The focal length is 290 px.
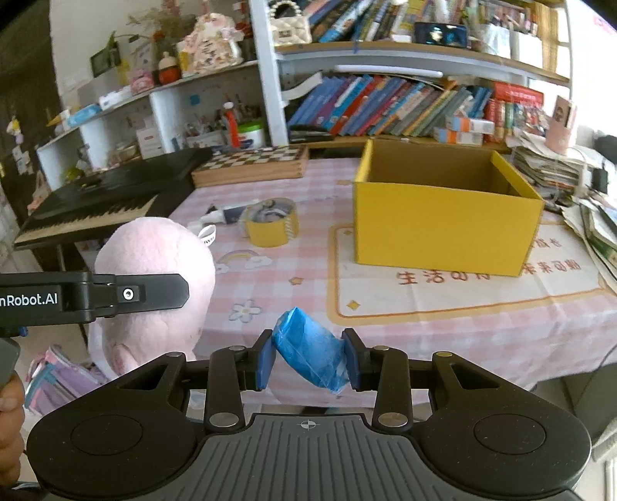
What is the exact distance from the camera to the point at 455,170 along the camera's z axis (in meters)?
0.443

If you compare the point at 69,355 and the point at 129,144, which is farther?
the point at 69,355

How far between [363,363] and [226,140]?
3.285ft

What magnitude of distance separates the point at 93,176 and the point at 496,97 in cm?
142.6

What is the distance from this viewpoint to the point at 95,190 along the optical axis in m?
0.743

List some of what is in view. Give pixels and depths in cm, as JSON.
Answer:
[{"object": "yellow tape roll", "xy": [272, 227], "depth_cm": 41.7}, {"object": "crumpled blue packet", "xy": [308, 347], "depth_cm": 12.4}, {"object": "open yellow cardboard box", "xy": [443, 231], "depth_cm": 30.9}, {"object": "black keyboard", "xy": [96, 204], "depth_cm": 69.1}, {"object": "chessboard box", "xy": [251, 165], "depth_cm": 64.2}]

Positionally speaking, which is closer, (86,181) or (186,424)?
(186,424)

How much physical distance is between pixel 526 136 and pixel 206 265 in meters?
0.887

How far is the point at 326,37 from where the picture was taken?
1.938 feet

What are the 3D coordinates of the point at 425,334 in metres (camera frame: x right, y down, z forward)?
(0.122, 0.072, 0.282)

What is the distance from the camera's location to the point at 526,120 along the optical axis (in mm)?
604

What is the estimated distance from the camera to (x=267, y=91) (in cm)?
64.9

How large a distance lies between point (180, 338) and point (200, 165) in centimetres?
71.8

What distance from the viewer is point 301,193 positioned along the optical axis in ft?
1.899

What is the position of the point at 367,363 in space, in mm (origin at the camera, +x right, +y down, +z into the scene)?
(20, 35, 98)

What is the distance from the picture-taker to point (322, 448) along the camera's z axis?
0.047 m

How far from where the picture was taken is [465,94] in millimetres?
651

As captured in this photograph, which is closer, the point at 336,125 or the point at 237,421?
the point at 237,421
